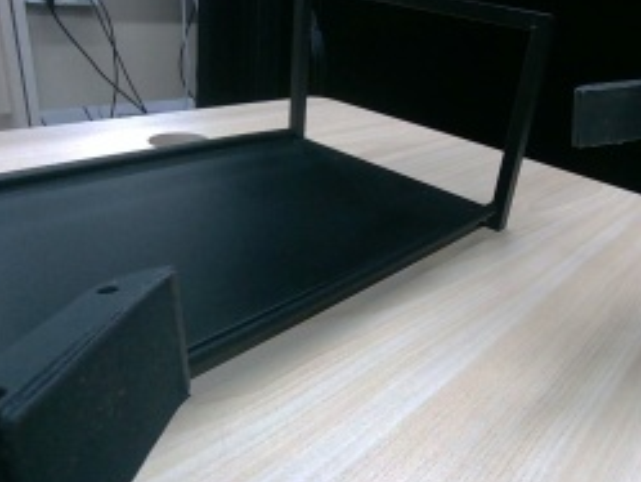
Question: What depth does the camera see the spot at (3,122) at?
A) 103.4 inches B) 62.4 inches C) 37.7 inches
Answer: B)

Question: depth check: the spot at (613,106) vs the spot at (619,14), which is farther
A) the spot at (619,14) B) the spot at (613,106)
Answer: A)

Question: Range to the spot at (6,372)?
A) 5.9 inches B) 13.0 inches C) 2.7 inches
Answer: C)

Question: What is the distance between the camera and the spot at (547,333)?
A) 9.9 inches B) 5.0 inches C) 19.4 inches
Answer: A)

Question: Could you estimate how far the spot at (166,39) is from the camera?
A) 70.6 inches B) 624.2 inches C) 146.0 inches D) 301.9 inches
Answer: A)

